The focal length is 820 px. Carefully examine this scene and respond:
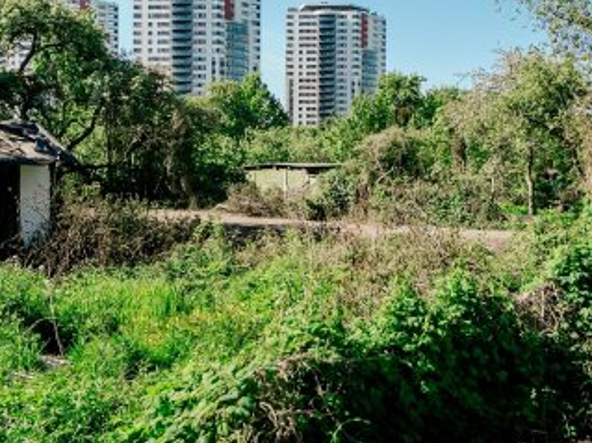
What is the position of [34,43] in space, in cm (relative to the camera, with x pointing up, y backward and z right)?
(649, -3109, -928)

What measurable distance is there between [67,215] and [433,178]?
37.0ft

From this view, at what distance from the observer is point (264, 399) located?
4.50m

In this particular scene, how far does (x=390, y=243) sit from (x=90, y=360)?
369 centimetres

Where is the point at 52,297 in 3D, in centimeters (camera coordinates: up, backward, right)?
(-96, -1125, -307)

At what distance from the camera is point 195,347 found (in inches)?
339

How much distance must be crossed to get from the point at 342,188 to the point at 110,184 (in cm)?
938

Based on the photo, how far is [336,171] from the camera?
104 feet

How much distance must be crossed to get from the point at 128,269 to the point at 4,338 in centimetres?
561

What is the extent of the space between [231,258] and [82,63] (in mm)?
18810

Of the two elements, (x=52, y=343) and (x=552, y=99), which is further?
(x=552, y=99)

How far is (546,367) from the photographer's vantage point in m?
7.20

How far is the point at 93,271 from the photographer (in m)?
14.7

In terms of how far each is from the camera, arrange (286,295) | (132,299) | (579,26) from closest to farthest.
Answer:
(286,295) < (132,299) < (579,26)

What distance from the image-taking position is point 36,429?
5716 millimetres

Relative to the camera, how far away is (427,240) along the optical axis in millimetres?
9834

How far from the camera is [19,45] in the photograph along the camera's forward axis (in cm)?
3167

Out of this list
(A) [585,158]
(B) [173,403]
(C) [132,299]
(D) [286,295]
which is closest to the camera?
(B) [173,403]

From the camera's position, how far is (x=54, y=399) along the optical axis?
600 centimetres

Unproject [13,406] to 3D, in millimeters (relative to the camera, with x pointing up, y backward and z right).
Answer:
(-1260, -6061, -1890)

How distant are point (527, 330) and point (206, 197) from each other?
2852 centimetres

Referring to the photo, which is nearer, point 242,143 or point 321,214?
point 321,214

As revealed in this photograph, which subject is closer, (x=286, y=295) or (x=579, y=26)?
(x=286, y=295)
